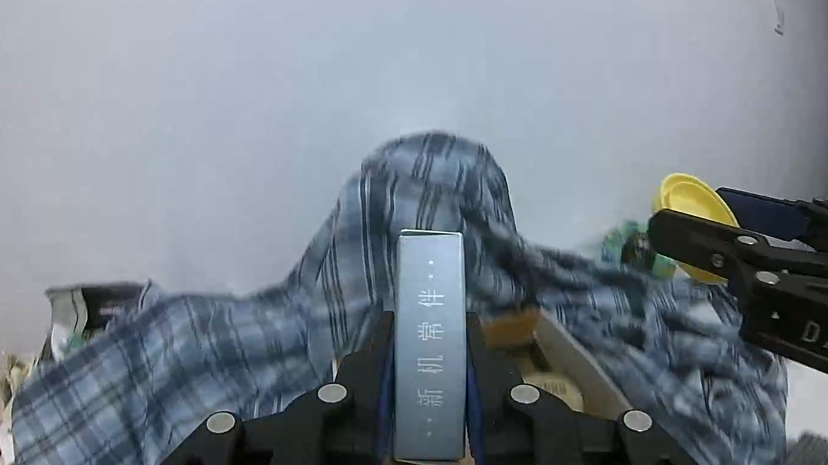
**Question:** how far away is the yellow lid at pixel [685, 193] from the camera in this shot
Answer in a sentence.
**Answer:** From the lens, the yellow lid at pixel [685, 193] is about 5.9 inches away.

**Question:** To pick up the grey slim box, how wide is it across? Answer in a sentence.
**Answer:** The physical width of the grey slim box comes out to 0.8 inches.

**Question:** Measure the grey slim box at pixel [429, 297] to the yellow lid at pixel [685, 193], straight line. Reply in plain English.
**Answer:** Straight-line distance, the grey slim box at pixel [429, 297] to the yellow lid at pixel [685, 193]: 5.4 inches.

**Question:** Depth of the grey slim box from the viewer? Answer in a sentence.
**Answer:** The z-distance from the camera to the grey slim box is 4.2 inches.

